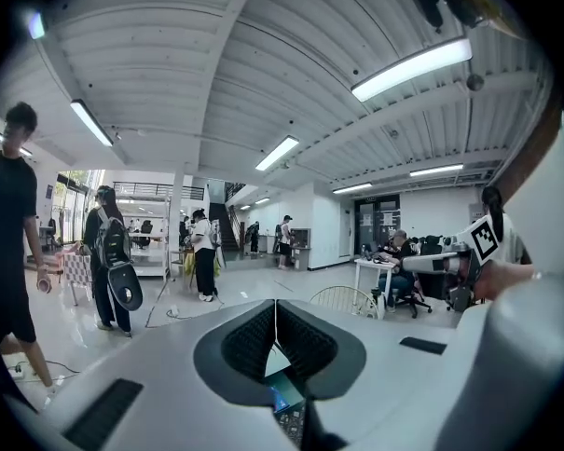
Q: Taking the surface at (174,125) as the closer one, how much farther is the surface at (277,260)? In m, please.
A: 2.88 meters
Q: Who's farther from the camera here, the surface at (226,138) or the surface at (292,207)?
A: the surface at (292,207)
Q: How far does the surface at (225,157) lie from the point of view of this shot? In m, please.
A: 2.93 meters
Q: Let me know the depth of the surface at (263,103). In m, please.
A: 1.53 meters
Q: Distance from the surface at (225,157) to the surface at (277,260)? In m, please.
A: 3.39 meters
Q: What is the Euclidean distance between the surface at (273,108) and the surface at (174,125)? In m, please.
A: 1.62 meters
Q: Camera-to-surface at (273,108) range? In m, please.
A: 1.62 meters
